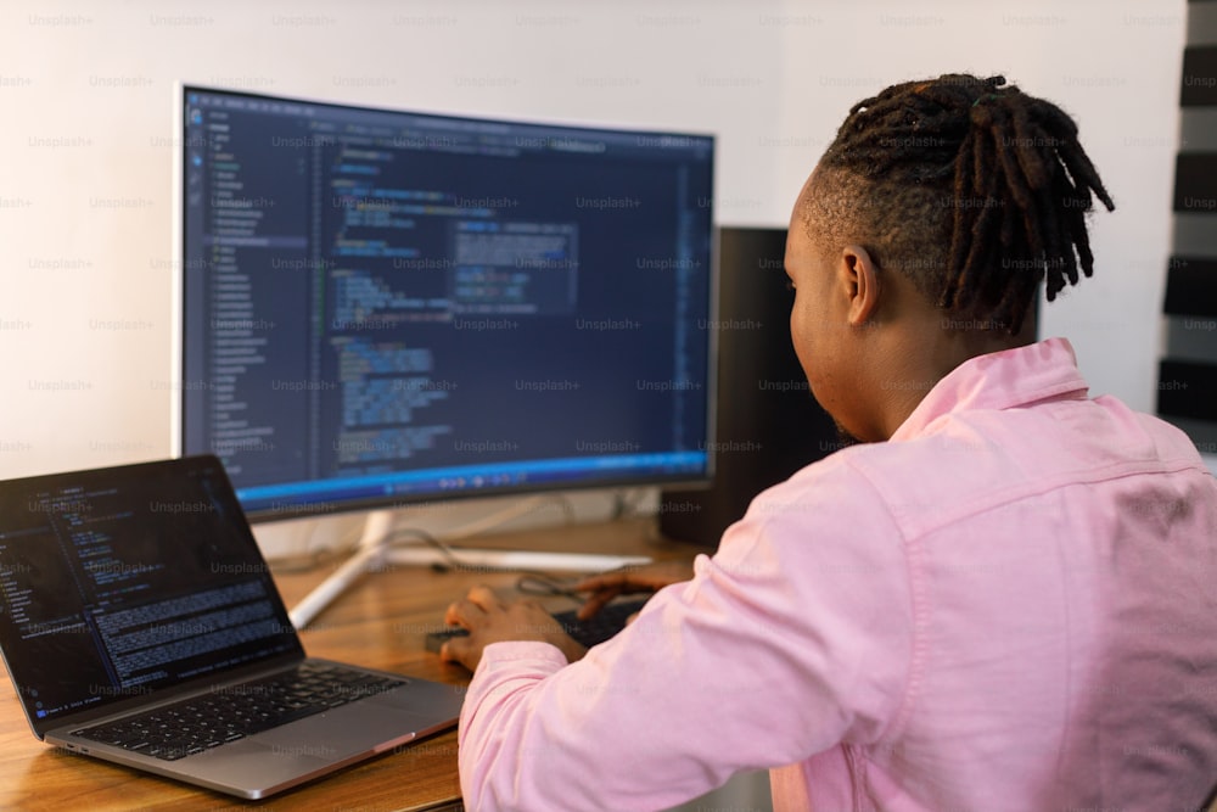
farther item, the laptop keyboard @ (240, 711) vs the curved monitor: the curved monitor
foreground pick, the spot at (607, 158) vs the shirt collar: the shirt collar
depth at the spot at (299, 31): 1.9 m
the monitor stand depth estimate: 2.0 m
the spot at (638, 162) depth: 1.9 m
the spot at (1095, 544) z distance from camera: 1.3 m
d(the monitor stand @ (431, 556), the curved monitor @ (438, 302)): 0.3 m
